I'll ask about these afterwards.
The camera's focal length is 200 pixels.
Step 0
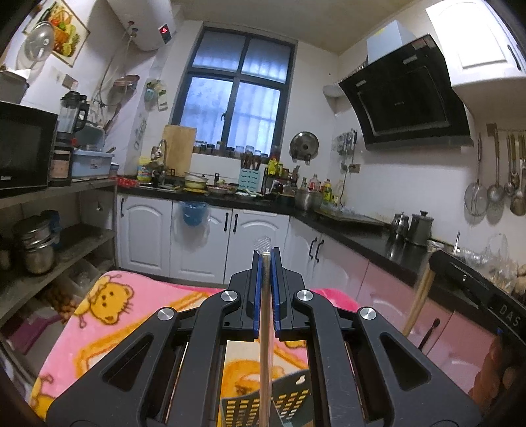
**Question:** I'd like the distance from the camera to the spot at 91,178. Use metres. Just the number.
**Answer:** 0.86

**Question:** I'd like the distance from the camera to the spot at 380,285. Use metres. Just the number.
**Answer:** 0.57

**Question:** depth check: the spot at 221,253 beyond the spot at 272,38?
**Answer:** No.

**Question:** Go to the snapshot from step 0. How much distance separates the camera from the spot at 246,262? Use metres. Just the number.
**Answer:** 1.42

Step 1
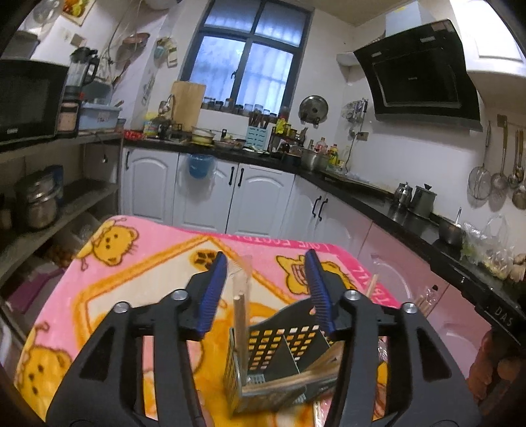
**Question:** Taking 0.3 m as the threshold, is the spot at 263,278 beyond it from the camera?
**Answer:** Yes.

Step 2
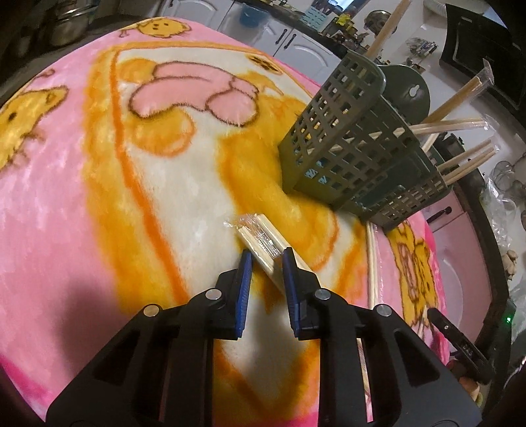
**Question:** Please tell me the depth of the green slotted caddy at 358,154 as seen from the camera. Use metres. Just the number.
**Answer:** 0.13

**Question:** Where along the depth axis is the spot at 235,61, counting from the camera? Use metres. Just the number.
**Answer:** 0.29

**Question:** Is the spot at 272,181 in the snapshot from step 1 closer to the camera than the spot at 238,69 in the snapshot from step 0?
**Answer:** Yes.

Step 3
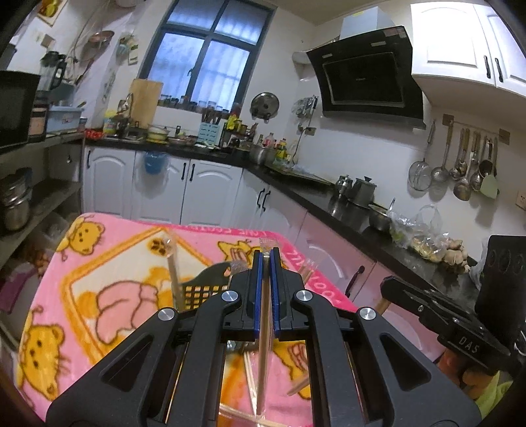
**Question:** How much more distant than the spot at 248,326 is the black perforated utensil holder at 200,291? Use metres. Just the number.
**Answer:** 0.23

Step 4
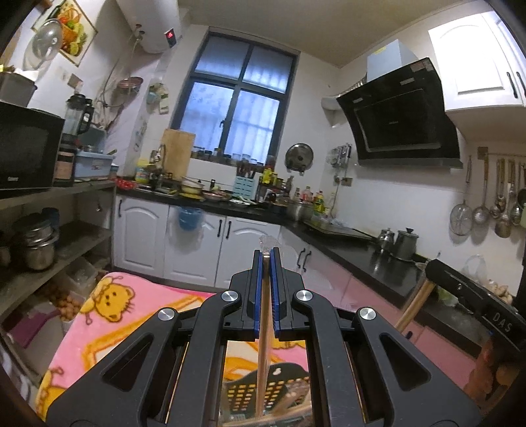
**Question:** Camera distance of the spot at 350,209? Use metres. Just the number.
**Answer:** 1.58

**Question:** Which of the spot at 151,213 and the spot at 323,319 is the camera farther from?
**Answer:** spot at 151,213

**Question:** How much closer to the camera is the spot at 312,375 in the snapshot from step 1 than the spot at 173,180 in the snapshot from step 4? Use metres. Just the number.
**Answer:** 1.54

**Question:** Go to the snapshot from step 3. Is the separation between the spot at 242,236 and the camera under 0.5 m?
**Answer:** No.

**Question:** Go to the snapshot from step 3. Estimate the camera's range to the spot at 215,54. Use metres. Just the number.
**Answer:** 1.62

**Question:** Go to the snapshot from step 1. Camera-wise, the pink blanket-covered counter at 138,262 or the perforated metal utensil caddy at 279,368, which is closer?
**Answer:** perforated metal utensil caddy

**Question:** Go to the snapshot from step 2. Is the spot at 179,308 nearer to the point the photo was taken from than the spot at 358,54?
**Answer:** Yes.

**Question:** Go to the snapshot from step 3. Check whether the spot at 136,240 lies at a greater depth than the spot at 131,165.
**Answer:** No.

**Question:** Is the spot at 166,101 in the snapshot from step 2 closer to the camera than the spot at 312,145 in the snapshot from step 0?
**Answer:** Yes.

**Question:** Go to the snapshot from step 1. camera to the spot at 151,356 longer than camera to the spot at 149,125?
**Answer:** No.

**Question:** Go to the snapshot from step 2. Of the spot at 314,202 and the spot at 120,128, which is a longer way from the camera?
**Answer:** spot at 314,202

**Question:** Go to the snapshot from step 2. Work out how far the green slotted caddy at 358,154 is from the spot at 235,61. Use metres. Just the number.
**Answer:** 0.30

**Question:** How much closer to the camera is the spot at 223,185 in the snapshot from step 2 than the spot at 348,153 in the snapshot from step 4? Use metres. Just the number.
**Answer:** 1.57

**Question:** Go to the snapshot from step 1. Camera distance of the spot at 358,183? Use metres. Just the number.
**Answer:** 1.01

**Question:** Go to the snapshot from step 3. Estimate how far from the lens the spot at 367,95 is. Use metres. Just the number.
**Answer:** 1.01

